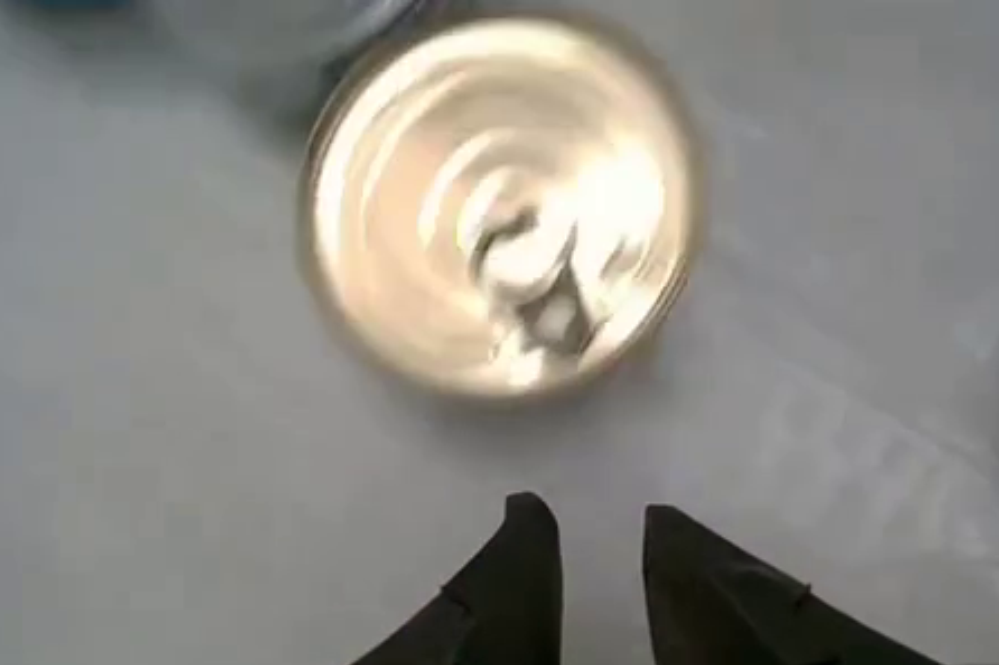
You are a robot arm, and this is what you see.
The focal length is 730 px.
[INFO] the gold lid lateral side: Left.
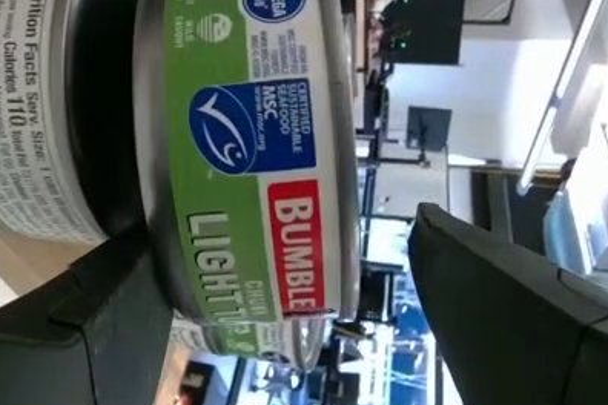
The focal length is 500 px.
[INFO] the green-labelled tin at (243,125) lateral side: Left.
